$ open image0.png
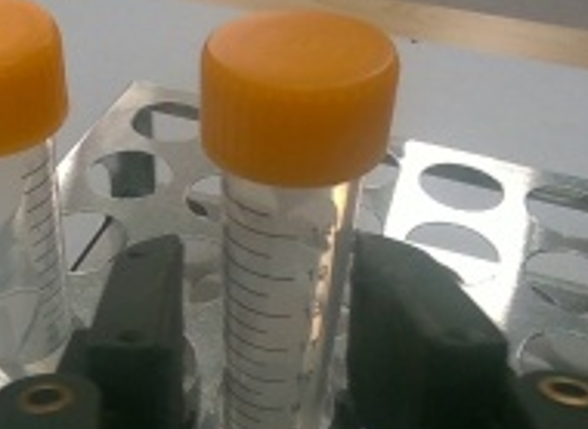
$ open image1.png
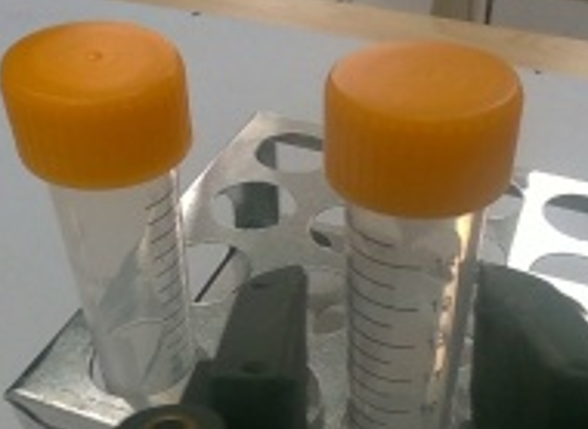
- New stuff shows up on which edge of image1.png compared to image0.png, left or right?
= left
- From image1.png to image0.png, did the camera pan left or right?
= right
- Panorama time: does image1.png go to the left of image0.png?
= yes
